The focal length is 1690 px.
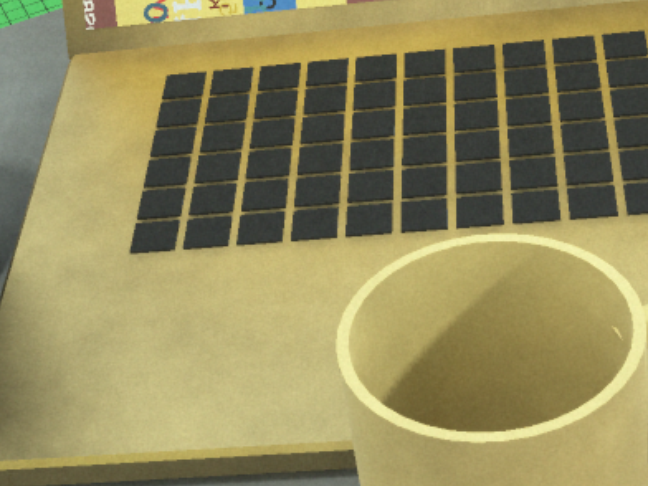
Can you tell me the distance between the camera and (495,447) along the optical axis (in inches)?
15.03

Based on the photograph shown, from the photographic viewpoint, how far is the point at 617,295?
41.8cm

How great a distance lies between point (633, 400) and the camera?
39.7cm

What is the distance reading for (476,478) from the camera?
1.276ft

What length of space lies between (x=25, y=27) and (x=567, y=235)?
0.299 meters

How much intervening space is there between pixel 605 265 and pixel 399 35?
0.892ft

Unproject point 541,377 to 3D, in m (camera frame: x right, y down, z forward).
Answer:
(0.059, 0.037, 0.462)

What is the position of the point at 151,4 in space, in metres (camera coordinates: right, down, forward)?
(-0.071, -0.098, 0.693)

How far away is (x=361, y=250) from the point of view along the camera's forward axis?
0.575 meters

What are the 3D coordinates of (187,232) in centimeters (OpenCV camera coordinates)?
(-4.8, -0.4, 59.4)

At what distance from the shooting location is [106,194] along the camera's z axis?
2.035ft

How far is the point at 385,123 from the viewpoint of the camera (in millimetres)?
629

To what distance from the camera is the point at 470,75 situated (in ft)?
2.119

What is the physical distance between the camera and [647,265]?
0.549 meters
